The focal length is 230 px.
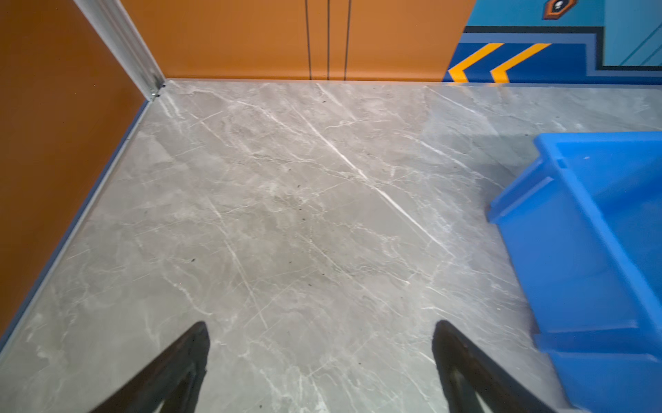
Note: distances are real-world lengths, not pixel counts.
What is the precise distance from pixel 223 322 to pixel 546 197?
35.9 cm

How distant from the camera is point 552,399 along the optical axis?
21.8 cm

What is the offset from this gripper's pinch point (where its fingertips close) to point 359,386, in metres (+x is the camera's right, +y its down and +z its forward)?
(0.036, 0.120, 0.135)

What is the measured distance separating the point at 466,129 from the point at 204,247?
440 millimetres

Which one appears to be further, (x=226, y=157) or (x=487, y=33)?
(x=487, y=33)

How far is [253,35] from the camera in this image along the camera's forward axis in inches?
16.91

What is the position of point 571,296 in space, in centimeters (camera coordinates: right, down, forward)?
(22.3, 7.9, 20.9)

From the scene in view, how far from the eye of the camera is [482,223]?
0.309 m

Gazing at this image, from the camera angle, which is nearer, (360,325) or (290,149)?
(360,325)

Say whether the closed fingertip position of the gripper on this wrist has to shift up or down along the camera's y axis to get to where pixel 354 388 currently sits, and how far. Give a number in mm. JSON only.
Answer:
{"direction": "down", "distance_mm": 121}

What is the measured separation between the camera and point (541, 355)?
236mm

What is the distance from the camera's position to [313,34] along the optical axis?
1.395ft

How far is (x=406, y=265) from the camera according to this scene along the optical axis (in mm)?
284

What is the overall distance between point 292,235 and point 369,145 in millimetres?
187

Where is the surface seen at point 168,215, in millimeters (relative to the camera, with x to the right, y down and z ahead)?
(-218, 17, 325)

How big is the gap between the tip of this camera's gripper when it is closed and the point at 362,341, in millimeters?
181

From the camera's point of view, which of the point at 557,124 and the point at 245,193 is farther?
the point at 557,124

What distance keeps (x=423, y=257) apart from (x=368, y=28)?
0.379 metres

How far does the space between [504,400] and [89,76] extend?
23.53 inches

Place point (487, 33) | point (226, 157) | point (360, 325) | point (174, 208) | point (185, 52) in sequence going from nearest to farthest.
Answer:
point (360, 325) < point (174, 208) < point (226, 157) < point (487, 33) < point (185, 52)

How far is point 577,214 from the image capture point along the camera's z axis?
0.657 ft

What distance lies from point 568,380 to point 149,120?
2.118ft

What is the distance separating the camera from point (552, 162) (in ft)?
0.717

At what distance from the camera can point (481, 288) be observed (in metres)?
0.269

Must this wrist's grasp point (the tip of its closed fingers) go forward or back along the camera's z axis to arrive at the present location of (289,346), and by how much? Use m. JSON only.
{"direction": "forward", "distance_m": 0.153}

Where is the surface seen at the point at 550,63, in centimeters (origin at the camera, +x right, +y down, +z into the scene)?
(43.6, -25.1, 44.6)

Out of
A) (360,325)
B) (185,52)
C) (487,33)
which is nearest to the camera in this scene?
(360,325)
